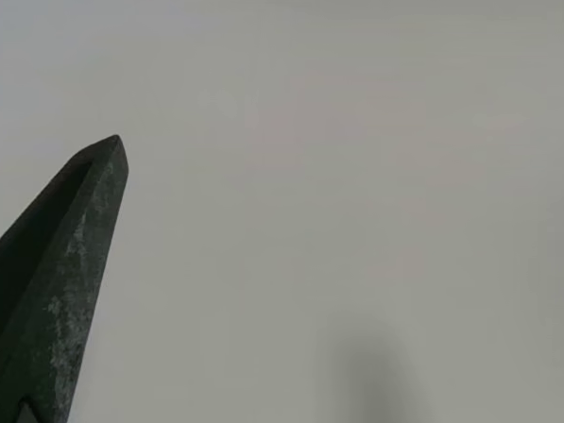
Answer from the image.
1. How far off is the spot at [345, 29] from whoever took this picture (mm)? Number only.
355
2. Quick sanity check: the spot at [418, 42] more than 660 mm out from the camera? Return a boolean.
false
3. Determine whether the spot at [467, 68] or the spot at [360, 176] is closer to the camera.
spot at [360, 176]
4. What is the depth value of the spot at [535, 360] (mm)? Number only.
194
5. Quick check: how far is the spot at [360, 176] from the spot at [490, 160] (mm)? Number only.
57
